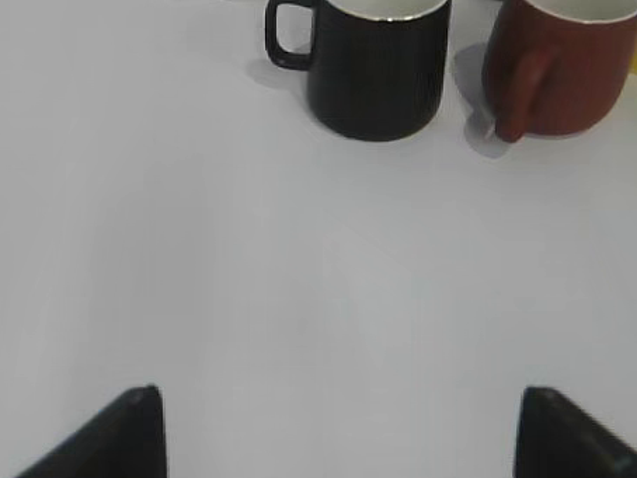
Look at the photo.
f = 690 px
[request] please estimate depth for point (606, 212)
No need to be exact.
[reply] Roughly 40 cm from the viewpoint.
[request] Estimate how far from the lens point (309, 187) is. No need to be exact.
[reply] Around 41 cm.
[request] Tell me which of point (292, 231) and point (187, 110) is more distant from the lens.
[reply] Point (187, 110), I'd say.
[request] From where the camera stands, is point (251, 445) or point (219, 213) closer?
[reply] The nearer one is point (251, 445).
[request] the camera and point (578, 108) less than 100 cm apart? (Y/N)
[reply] Y
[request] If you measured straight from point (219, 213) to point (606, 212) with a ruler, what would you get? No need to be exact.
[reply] Just about 23 cm.
